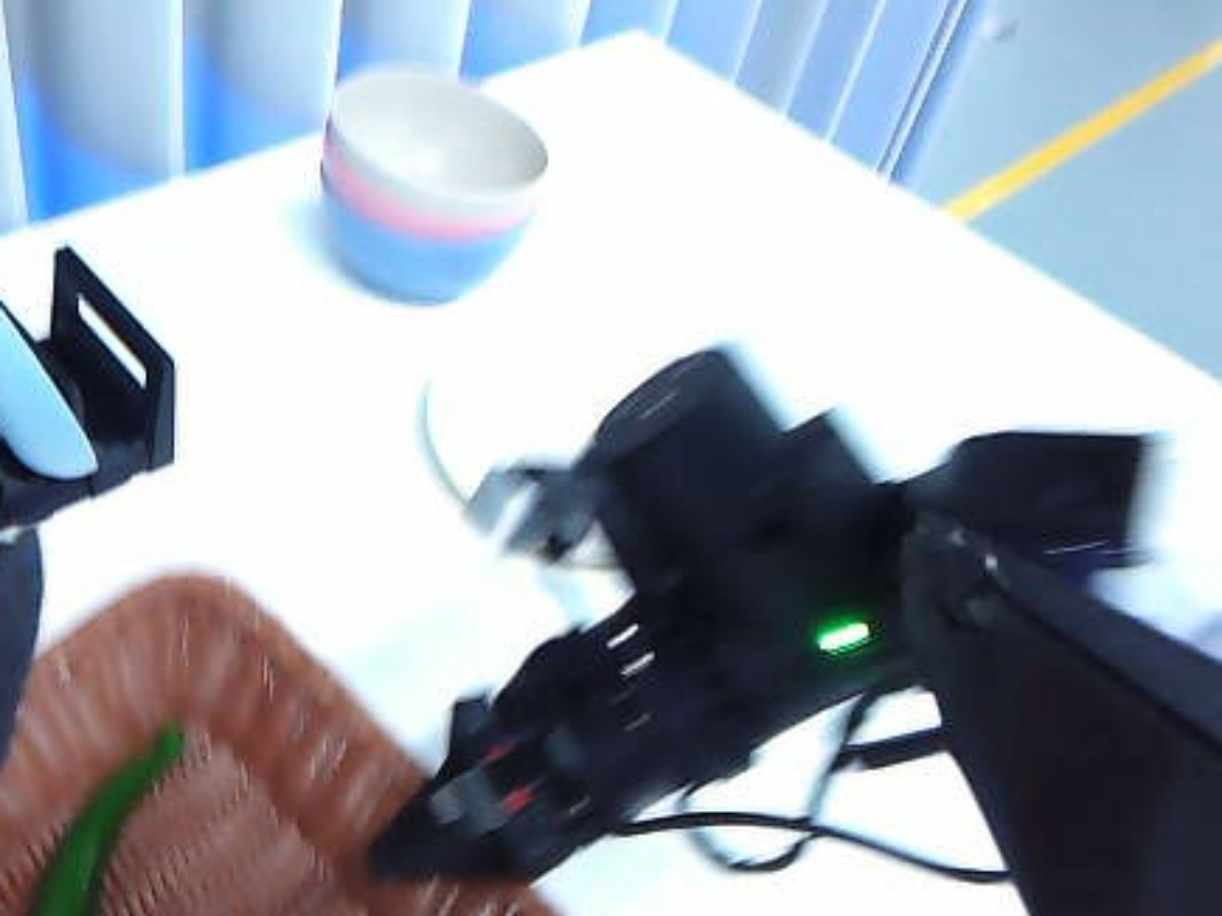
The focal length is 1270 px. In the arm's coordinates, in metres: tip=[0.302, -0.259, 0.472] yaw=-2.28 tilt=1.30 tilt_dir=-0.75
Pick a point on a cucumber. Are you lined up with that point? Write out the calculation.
Cucumber: at (96, 880)
Spot straight below the gripper: below the image
Offset right in the image ~ -0.028 m
Offset up in the image ~ -0.046 m (as if seen from straight overhead; perspective puts the point's pixel above the landing spot)
Image right, in the arm's axes = (cos(yaw), sin(yaw)) = (cos(-2.28), sin(-2.28)) = (-0.651, -0.759)
Image up, in the arm's axes = (-sin(yaw), cos(yaw)) = (0.759, -0.651)
Move = offset right * image right + offset up * image up = -0.028 * (-0.651, -0.759) + (-0.046) * (0.759, -0.651) = (-0.017, 0.051) m
New position = tip + move = (0.302, -0.259) + (-0.017, 0.051) = (0.285, -0.208) m
Distance to move = sqrt((-0.017)**2 + 0.051**2) = 0.054 m
Lined up (within 0.02 m)? 0.054 >= 0.02, so no
